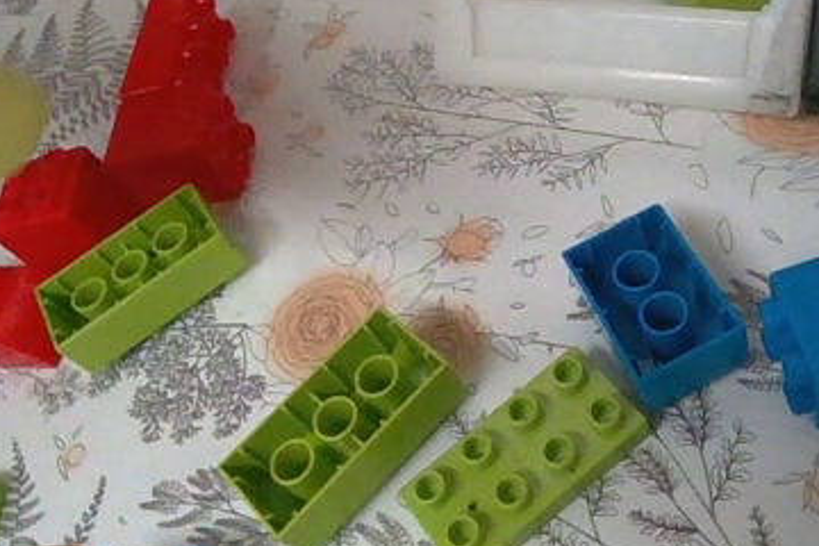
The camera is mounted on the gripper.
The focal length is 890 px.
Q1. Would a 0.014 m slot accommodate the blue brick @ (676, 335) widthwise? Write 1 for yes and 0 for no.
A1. 0

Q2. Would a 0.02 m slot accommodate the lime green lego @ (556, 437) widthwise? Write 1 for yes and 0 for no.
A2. 0

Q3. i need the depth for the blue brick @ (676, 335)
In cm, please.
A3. Approximately 23.4 cm.

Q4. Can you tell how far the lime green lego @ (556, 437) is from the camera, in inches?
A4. Approximately 9.2 in.

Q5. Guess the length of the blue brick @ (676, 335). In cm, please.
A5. It's 5.2 cm long.

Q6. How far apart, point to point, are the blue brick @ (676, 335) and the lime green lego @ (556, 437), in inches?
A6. That's roughly 1.6 in.

